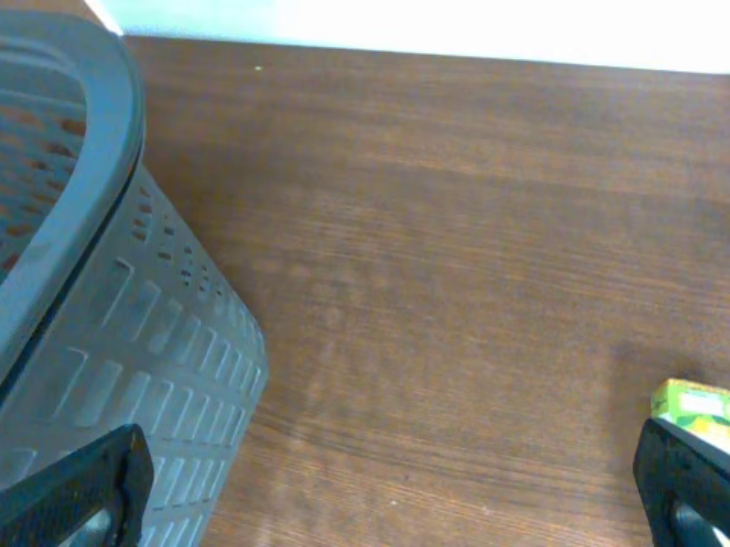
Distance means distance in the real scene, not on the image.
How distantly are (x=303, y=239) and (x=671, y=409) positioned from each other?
0.330m

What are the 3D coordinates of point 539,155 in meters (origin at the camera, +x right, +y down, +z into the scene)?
(0.167, -0.113, 0.462)

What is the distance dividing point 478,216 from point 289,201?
184 millimetres

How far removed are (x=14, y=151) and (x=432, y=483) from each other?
1.134 feet

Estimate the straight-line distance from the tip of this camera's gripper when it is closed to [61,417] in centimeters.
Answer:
14.5

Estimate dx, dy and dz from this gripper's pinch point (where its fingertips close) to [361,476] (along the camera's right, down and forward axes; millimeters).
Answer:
(-8, 121, 281)

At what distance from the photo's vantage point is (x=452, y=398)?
0.386 m

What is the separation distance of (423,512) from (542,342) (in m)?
0.159

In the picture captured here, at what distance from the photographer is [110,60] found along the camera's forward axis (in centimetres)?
17.6

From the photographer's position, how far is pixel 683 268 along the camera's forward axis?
39.3 cm

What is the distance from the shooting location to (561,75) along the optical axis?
49.6 cm

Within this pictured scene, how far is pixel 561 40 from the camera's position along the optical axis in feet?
1.588

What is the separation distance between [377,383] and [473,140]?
10.05 inches

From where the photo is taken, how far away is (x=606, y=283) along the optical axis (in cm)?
40.0

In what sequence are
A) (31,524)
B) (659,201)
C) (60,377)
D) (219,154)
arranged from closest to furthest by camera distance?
(31,524), (60,377), (659,201), (219,154)

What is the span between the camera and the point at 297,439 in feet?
1.301

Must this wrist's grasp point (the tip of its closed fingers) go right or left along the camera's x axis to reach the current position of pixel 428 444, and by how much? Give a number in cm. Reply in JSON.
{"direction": "right", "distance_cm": 4.4}

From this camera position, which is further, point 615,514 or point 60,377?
point 615,514

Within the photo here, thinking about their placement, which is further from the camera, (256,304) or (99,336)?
(256,304)

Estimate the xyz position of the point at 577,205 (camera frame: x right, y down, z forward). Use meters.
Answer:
(0.192, -0.061, 0.434)

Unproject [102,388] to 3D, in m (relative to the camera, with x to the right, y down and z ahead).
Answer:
(-0.104, 0.046, 0.202)

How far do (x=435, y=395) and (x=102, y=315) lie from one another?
265mm

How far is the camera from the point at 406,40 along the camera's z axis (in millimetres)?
540

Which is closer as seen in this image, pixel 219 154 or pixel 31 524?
pixel 31 524

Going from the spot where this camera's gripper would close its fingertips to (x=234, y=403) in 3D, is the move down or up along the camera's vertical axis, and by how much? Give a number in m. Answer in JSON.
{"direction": "down", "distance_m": 0.056}

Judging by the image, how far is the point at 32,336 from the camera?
0.480 feet

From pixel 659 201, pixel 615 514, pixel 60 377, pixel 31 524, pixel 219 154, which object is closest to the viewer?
pixel 31 524
